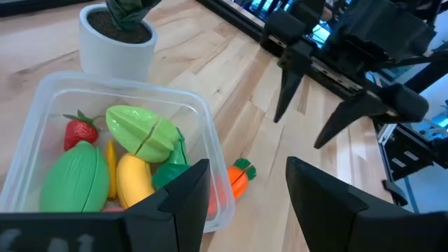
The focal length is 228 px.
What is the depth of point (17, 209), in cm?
14.5
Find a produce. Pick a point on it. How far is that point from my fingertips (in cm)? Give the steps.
Where the fingertips would meet: pixel (247, 168), depth ≈ 11.0 cm
Produce: pixel (133, 165), depth ≈ 22.8 cm
Ahead = object depth - fingertip depth = 22.8 - 11.0 = 11.8 cm
Right of the fingertips ≈ -10.4 cm
Down from the fingertips ≈ 1.9 cm
Straight-line distance = √(ahead² + right² + down²) = √(11.8² + (-10.4)² + 1.9²) = 15.8 cm
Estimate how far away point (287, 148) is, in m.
0.413
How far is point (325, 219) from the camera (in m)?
0.071
